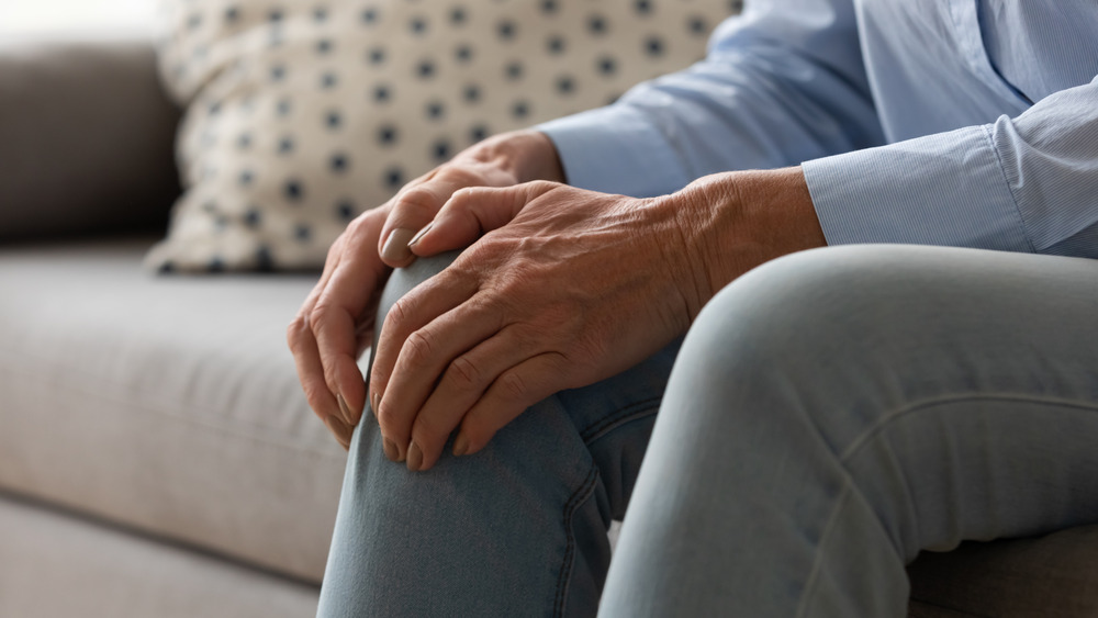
In camera coordinates, the shirt cuff near (918, 194) has a depth of 23.5 inches.
